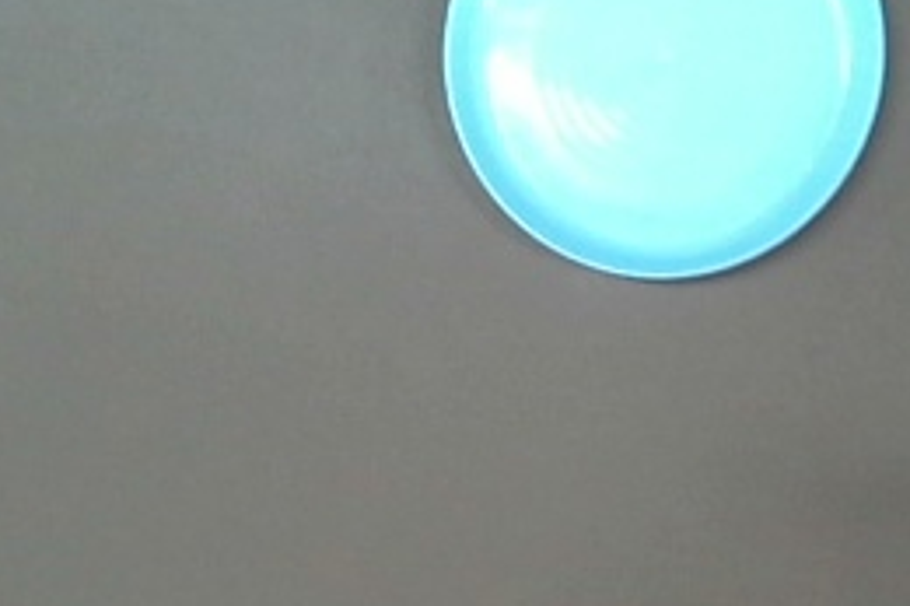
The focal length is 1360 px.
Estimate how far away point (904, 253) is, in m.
0.59
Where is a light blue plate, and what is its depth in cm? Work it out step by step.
Pixel: (663, 8)
Opposite edges: (446, 52), (883, 52)
Span in the image = 883 − 446 = 437 px
Real span ≈ 18.5 cm
Depth = focal length × real span ÷ span in the image = 1360 × 18.5 ÷ 437 = 57.6 cm
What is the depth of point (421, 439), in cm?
62.4
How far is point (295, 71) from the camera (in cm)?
60.1
